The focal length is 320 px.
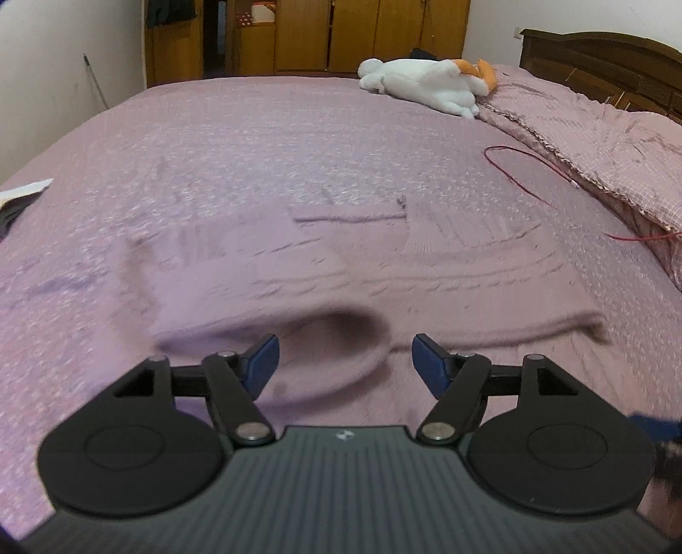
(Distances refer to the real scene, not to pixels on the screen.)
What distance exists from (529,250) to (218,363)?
360 mm

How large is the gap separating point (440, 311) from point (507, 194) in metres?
0.315

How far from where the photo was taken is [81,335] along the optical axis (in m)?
0.191

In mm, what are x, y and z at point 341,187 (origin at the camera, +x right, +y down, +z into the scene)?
(-6, -101, 422)

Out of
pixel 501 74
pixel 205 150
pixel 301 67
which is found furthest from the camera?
pixel 301 67

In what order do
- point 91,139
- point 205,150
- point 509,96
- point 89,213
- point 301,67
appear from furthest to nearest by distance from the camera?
point 301,67
point 509,96
point 91,139
point 205,150
point 89,213

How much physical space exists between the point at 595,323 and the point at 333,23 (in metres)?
2.774

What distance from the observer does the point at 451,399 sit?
0.235 ft

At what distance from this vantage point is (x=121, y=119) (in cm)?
67.9

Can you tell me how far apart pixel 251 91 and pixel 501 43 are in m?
2.124

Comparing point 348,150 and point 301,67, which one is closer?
point 348,150

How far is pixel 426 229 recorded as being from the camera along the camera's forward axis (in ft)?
1.183

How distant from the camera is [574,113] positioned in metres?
0.739

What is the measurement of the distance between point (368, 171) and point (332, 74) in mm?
2405

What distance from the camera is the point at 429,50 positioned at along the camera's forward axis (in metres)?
2.345

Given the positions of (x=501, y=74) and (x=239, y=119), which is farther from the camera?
(x=501, y=74)

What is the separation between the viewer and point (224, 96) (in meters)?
0.856

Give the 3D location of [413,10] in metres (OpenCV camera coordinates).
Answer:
(0.592, -2.198, 2.072)

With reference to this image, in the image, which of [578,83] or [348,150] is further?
[578,83]

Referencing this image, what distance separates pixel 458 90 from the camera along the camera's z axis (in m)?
0.912

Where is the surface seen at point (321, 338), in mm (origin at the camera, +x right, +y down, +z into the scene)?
(-16, 52, 212)

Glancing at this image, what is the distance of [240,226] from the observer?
0.326 meters

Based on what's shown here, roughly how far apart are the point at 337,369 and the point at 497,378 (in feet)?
0.442
